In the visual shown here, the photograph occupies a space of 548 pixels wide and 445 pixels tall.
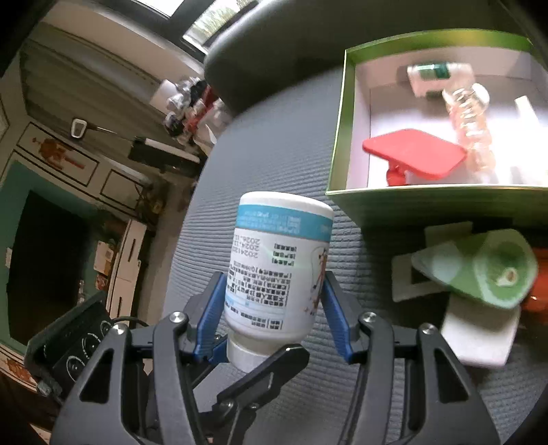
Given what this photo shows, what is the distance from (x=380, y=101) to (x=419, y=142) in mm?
113

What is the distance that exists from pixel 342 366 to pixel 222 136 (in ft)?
1.73

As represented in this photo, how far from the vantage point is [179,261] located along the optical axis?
385 mm

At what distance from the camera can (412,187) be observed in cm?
9.2

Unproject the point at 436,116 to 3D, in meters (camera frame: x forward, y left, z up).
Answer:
(0.151, -0.170, 0.113)

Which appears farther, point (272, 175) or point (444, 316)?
point (272, 175)

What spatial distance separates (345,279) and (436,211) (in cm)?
9.6

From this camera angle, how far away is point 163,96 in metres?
0.81

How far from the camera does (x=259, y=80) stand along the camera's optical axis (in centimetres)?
43.8

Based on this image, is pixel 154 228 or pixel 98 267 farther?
pixel 154 228

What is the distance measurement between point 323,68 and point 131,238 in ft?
6.78

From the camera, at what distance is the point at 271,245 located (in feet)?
0.30

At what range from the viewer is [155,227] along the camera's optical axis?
6.661ft

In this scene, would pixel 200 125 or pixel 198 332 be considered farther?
pixel 200 125

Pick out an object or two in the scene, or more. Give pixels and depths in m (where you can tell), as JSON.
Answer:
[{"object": "small green-labelled bottle", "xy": [438, 77]}, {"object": "green packet", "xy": [486, 270]}, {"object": "ribbed grey seat cushion", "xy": [274, 161], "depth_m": 0.298}, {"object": "white plastic bottle", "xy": [277, 270], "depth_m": 0.090}, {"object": "open green box", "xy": [346, 113], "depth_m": 0.158}]

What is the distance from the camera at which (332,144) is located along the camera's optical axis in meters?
0.24

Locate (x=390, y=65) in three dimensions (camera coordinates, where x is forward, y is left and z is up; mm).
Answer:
(174, -142, 195)

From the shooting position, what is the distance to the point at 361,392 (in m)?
0.04
